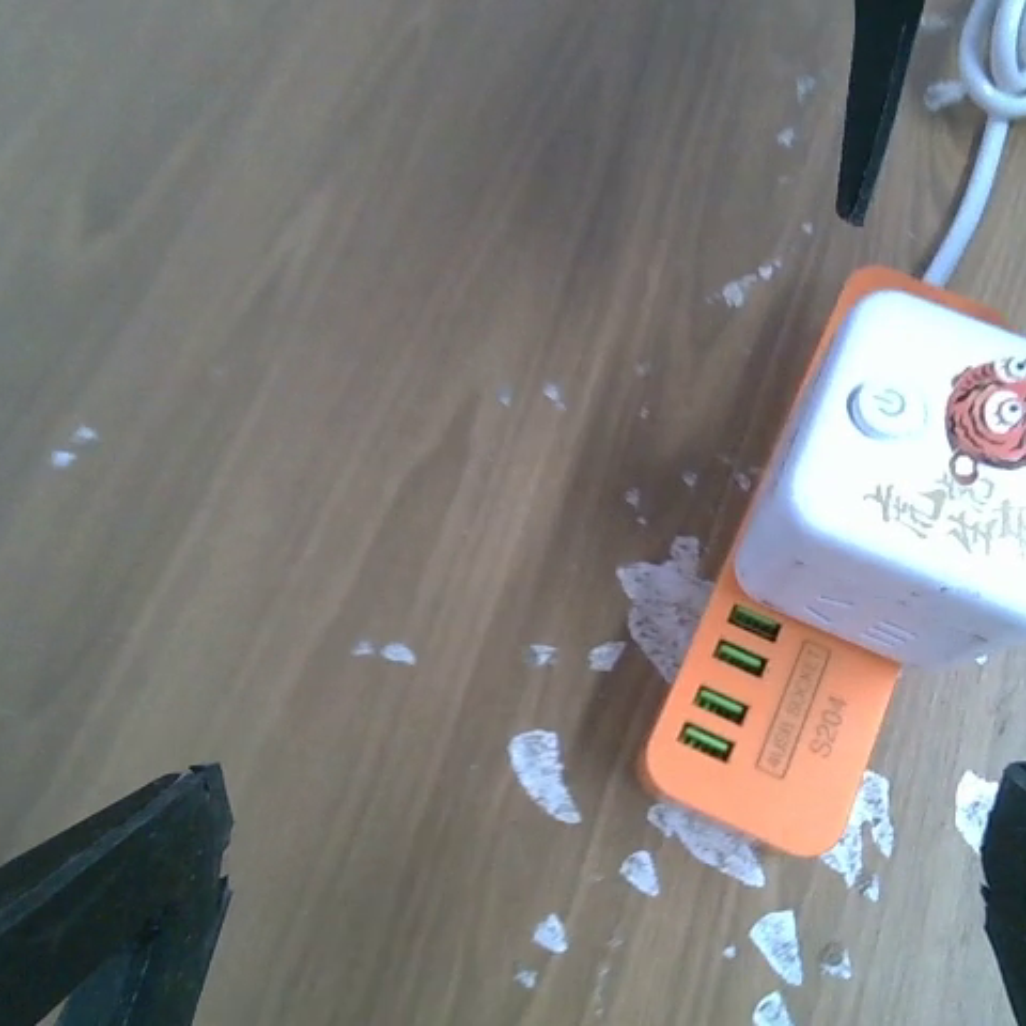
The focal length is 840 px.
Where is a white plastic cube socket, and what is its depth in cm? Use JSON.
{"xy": [928, 511], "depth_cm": 15.0}
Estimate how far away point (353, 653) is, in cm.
23.5
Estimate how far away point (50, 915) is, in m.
0.063
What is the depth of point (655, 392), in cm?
26.1
